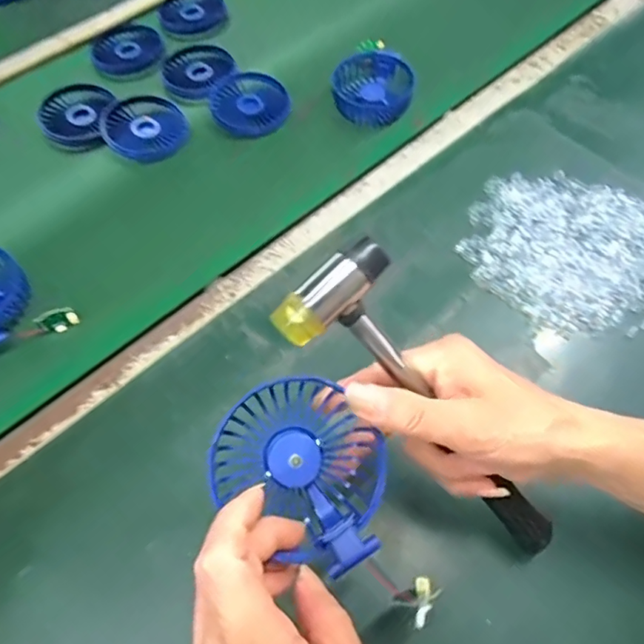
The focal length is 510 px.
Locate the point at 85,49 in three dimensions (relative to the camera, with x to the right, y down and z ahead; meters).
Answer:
(-0.282, -0.325, 0.615)

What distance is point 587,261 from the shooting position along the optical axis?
45.0cm

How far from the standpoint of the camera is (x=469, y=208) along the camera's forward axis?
494 millimetres

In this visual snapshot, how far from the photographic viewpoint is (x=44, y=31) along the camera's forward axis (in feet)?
2.460

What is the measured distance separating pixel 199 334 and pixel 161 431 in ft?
0.278

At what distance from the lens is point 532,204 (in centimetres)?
48.3

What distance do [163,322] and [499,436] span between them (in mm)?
310

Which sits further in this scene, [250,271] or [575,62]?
[575,62]

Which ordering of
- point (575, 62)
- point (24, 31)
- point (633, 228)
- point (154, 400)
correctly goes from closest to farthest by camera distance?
point (154, 400) < point (633, 228) < point (575, 62) < point (24, 31)

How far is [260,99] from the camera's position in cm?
57.2

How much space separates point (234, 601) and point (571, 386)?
0.325 m

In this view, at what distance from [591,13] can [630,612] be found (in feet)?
2.144

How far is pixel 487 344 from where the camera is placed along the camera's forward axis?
0.429 metres

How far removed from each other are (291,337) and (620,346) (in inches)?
12.64

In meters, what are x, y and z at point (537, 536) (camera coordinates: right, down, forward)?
(0.134, 0.133, 0.320)

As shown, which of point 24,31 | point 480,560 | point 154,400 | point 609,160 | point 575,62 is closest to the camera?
point 480,560

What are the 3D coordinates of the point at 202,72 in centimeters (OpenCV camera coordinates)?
(-14.0, -29.3, 60.5)

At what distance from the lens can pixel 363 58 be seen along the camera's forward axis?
58.4 centimetres

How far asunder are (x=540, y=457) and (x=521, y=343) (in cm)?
19.0

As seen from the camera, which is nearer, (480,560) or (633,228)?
(480,560)

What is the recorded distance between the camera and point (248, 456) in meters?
0.282

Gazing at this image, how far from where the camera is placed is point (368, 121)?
55.8 centimetres

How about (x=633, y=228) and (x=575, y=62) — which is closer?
(x=633, y=228)
